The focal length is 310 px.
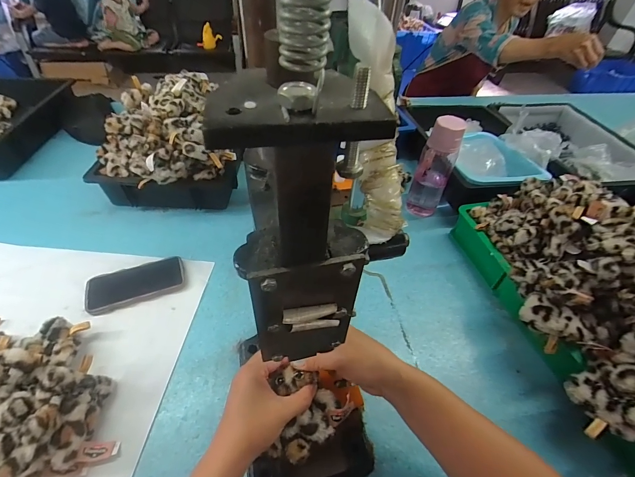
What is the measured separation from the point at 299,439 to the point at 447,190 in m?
0.68

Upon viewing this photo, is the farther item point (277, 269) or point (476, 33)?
point (476, 33)

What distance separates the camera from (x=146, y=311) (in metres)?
0.56

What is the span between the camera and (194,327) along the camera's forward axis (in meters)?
0.54

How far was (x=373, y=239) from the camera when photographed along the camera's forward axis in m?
0.28

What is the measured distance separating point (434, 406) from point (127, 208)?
2.467ft

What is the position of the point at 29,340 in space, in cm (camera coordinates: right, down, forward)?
(-45.6, 16.2, 48.7)

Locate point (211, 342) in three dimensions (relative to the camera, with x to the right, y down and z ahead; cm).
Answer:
(-18.1, 17.8, 52.7)

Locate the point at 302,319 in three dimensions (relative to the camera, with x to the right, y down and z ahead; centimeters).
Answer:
(-1.1, 5.9, 22.4)

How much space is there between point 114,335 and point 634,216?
0.92 meters

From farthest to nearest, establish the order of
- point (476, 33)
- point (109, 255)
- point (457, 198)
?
point (476, 33) → point (457, 198) → point (109, 255)

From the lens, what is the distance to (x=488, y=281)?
0.62 meters

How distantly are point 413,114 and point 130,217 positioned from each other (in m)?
0.89

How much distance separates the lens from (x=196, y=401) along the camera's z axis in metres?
0.46

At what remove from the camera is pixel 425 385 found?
34.8 centimetres

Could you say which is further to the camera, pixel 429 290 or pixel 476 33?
pixel 476 33

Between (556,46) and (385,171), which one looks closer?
(385,171)

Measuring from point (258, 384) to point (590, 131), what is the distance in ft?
4.30

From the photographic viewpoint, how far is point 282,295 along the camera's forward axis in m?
0.22

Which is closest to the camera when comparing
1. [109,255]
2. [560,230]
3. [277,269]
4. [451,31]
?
[277,269]

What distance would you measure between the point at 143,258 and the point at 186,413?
1.106 ft

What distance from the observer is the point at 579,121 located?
107.6 centimetres

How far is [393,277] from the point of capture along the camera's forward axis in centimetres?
64.4
